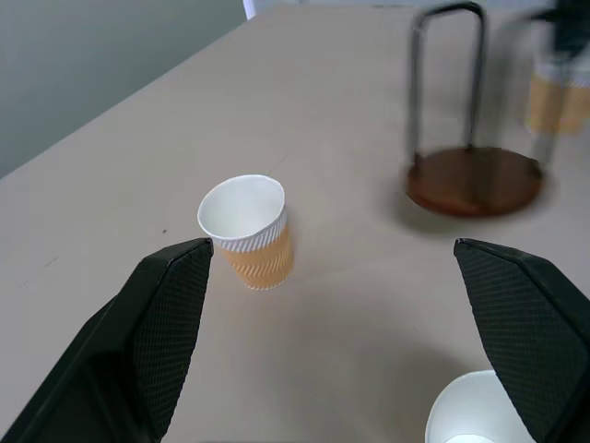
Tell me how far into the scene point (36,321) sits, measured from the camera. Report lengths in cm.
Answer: 36.0 centimeters.
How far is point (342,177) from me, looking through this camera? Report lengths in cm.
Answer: 40.9 centimeters.
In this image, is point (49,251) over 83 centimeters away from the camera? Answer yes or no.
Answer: No.
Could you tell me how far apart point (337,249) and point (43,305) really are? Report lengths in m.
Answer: 0.307 meters.
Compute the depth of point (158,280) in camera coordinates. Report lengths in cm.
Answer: 7.0 centimeters.
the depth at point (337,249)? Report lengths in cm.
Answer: 34.5 centimeters.
